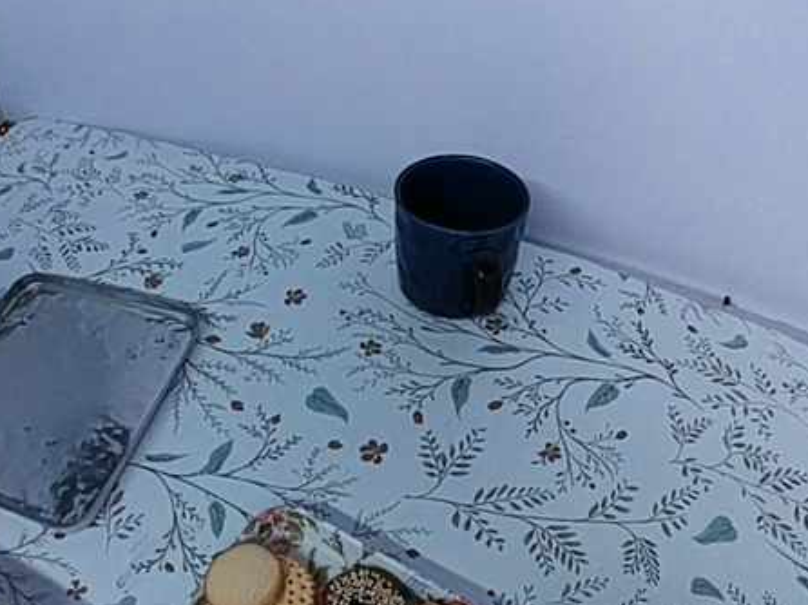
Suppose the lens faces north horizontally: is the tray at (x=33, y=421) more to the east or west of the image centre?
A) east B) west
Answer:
B
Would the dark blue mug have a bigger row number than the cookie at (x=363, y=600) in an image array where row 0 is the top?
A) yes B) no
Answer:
B
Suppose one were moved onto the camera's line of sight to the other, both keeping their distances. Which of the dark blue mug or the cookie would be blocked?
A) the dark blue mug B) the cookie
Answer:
A
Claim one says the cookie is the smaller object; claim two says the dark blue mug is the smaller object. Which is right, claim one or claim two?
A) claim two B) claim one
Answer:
B
